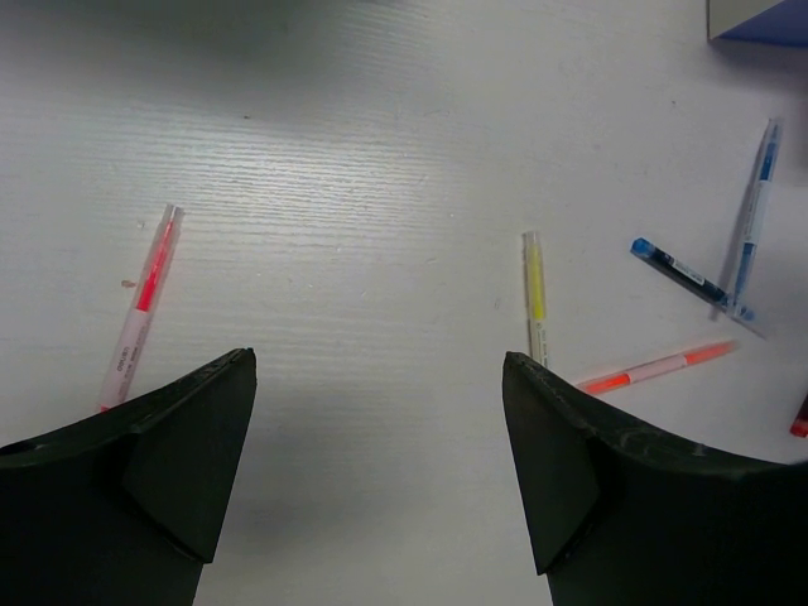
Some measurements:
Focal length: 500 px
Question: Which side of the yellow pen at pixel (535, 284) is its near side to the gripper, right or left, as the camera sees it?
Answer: left

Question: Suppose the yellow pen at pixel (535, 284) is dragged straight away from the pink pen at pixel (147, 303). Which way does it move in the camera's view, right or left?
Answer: right

